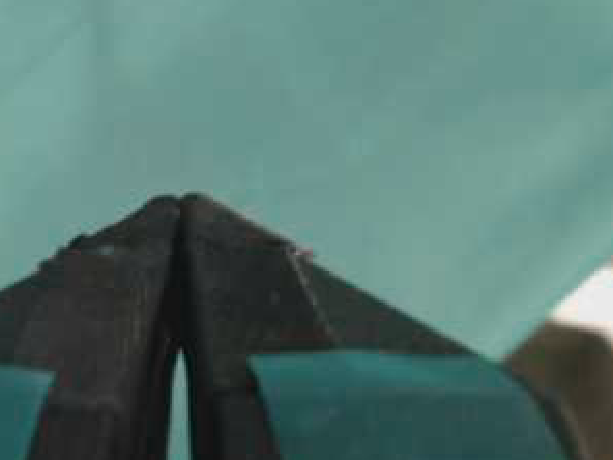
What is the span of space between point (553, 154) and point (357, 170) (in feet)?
0.29

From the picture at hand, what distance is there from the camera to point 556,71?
52.2cm

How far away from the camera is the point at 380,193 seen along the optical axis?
19.92 inches

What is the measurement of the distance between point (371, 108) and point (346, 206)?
3.8cm

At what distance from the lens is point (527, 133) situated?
52.6 centimetres

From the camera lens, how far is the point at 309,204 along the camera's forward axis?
49.4 cm

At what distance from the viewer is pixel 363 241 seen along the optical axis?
51.0 cm

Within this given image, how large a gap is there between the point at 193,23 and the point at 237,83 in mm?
28

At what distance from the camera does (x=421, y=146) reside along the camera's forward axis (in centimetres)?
50.7

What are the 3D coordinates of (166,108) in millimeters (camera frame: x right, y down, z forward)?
(-48, -42, 455)

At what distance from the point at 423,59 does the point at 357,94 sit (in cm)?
2.9

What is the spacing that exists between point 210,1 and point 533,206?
168 millimetres

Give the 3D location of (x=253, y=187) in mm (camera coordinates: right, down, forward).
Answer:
(-19, -15, 481)

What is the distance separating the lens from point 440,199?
519 mm

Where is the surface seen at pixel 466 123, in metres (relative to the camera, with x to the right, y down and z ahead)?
(0.061, -0.041, 0.512)

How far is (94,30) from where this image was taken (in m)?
0.43

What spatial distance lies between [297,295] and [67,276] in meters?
0.02

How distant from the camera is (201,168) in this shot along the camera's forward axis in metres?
0.47
